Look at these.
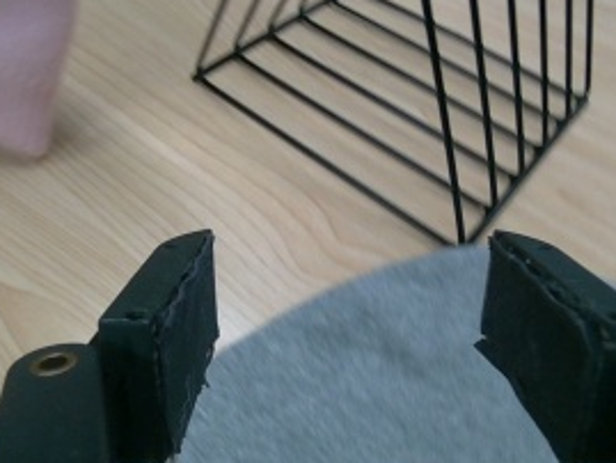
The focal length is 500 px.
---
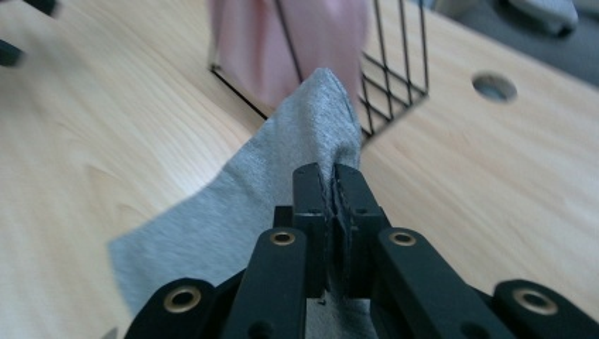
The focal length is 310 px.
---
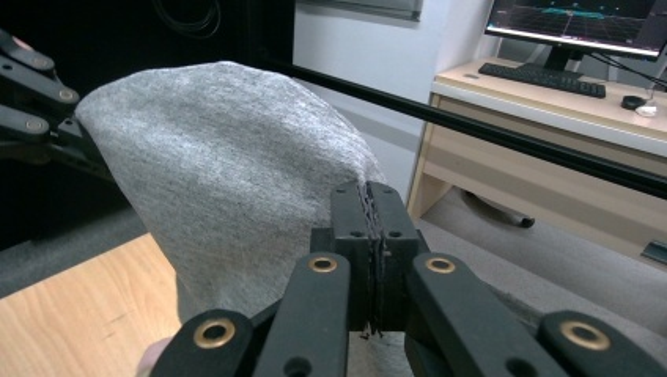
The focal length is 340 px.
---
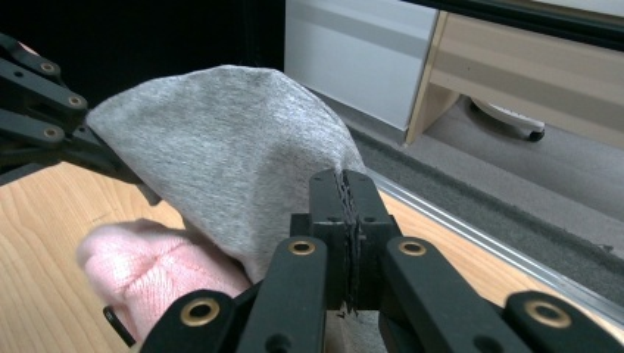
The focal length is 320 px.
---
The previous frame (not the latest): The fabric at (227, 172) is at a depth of 12.2 cm.
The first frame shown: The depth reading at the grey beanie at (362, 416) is 19.2 cm.
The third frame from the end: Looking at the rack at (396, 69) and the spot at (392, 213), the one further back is the rack at (396, 69).
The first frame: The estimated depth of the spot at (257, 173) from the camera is 26.6 cm.
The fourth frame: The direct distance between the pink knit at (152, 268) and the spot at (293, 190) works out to 6.5 cm.
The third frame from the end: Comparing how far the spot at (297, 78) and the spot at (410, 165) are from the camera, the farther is the spot at (410, 165).
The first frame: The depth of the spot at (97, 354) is 6.7 cm.
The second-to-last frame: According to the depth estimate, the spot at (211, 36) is 135.4 cm from the camera.
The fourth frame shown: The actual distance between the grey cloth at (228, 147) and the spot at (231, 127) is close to 0.9 cm.
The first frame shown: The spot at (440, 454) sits 18.6 cm from the camera.
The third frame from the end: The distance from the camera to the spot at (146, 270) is 22.0 cm.
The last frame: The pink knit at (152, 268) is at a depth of 12.8 cm.
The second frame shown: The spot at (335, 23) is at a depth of 20.4 cm.
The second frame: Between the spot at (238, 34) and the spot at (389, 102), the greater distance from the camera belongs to the spot at (389, 102).
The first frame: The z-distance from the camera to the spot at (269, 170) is 26.7 cm.
